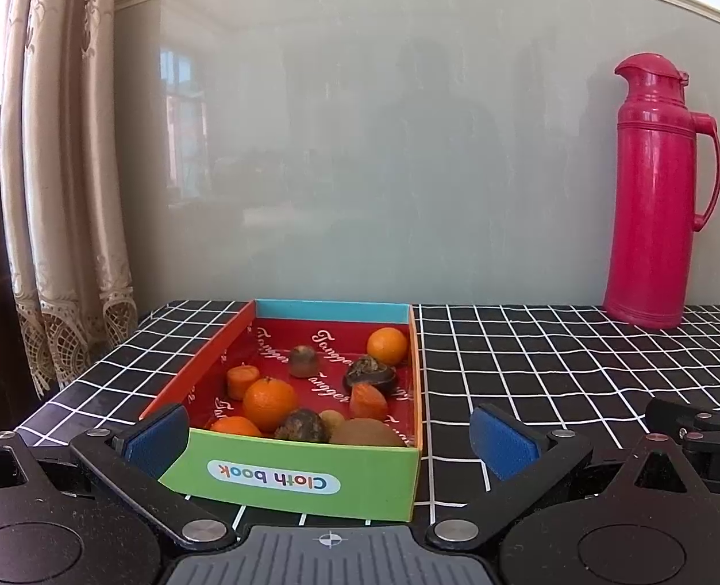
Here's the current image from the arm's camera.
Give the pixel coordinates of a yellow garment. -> Can't see any yellow garment
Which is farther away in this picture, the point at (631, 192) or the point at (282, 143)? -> point at (282, 143)
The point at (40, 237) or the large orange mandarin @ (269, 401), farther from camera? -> point at (40, 237)
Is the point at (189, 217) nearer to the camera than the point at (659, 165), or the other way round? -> point at (659, 165)
